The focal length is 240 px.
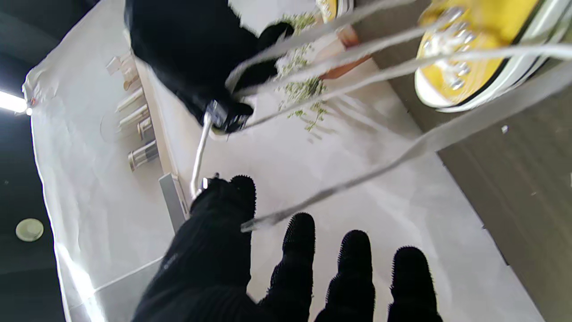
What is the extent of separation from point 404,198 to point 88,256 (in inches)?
34.87

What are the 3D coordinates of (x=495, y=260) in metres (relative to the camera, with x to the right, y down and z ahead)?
(0.353, 0.140, 0.389)

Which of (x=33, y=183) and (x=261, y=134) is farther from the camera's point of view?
(x=33, y=183)

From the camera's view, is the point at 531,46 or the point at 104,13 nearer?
the point at 531,46

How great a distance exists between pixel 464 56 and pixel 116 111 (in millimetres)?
868

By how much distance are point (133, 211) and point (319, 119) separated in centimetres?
57.1

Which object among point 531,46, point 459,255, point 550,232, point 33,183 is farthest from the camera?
point 33,183

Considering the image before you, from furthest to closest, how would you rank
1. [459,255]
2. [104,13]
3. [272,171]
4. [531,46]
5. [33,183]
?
[33,183] → [104,13] → [272,171] → [459,255] → [531,46]

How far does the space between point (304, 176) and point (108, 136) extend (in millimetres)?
637

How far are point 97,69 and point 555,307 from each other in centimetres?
117.7

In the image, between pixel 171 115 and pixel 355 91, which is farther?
pixel 171 115

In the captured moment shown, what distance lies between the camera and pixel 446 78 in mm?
196

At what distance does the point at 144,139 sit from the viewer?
70.5cm

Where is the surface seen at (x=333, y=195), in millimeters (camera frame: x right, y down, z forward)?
(116, 44, 501)

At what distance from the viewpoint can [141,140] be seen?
708mm

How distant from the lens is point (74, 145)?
0.812 meters

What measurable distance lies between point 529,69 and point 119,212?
33.73 inches

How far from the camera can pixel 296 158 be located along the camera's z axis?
0.539m

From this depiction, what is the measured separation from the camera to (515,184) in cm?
25.2

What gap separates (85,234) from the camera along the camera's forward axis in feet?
2.473

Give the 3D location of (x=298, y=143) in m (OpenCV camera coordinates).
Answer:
(0.047, -0.066, 0.541)

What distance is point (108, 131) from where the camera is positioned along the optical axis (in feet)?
2.493

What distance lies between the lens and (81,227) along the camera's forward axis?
76.3 cm
